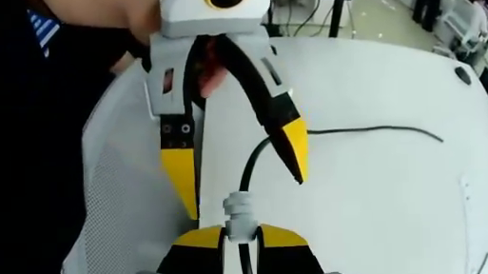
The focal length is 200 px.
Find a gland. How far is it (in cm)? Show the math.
Position in the image: (241, 217)
Endpoints: (227, 218), (254, 216)
Size in pixels = √((254 - 227)² + (218 - 216)²) = 27 px
Physical size ≈ 1.6 cm
Depth = focal length · physical size / size in pixels = 200 · 1.6 / 27 = 11.9 cm
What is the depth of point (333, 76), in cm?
40.3
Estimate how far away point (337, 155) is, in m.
0.313
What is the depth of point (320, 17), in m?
1.681
